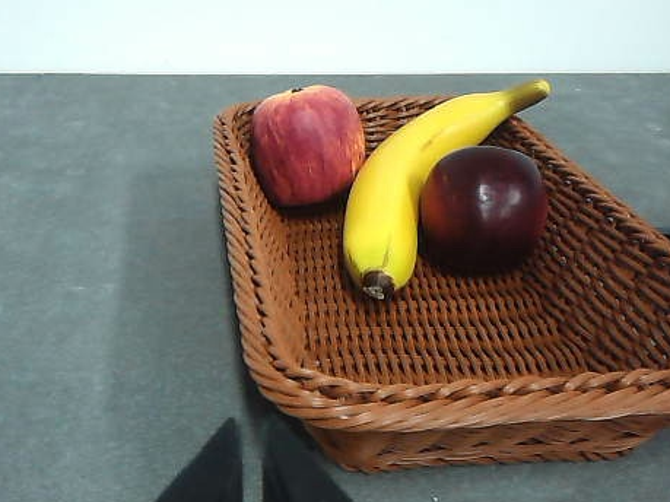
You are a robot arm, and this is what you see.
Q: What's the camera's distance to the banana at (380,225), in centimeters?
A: 33.6 cm.
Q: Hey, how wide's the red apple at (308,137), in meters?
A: Something like 0.067 m.
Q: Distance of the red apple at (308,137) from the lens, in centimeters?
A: 38.1 cm from the camera.
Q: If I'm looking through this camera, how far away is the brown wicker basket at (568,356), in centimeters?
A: Roughly 30.8 cm.
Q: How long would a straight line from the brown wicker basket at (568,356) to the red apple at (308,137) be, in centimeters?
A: Roughly 17.9 cm.
